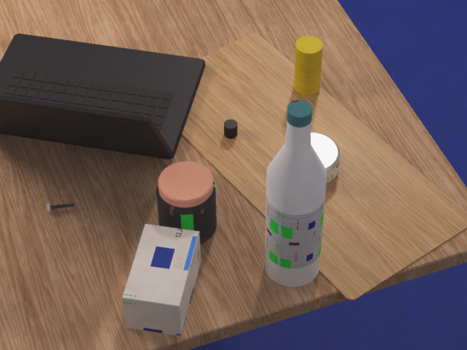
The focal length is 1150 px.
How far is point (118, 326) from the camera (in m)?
1.527
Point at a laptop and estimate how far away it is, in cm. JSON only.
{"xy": [98, 87], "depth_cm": 181.7}
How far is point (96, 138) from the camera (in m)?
1.680
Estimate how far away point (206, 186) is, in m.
1.561
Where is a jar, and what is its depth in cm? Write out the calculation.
Location: (187, 198)
Edge pixels: (185, 161), (187, 229)
Size in the image = √((187 - 185)² + (229 - 161)²) = 68 px
Physical size ≈ 9.4 cm
Depth = focal length · physical size / size in the image = 1150 · 9.4 / 68 = 159.0 cm
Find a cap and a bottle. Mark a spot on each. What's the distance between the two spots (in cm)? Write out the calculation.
Cap: pixel (230, 129), depth ≈ 174.2 cm
Bottle: pixel (295, 203), depth ≈ 143.9 cm
Difference across the image ≈ 13.3 cm
Depth difference = 174.2 - 143.9 = 30.3 cm
Total distance = √(difference across the image² + depth difference²) = √(13.3² + 30.3²) = 33.1 cm
